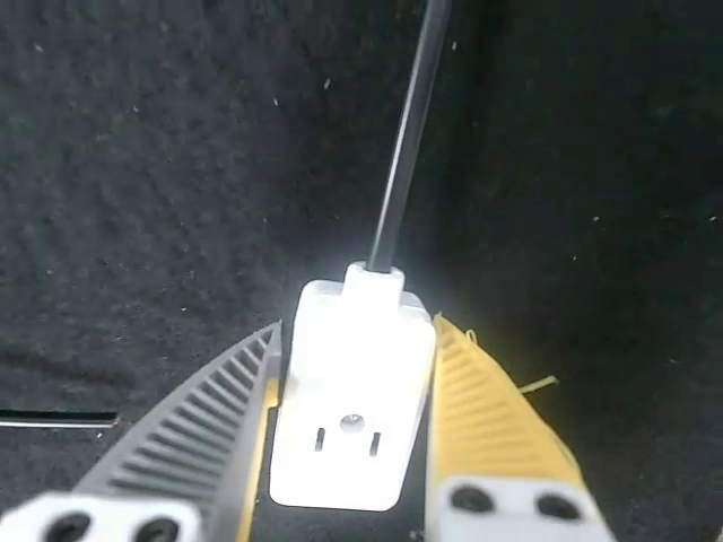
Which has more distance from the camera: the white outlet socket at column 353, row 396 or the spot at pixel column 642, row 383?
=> The spot at pixel column 642, row 383.
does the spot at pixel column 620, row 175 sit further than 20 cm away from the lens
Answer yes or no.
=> No.
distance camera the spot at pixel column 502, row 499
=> About 7.5 cm.
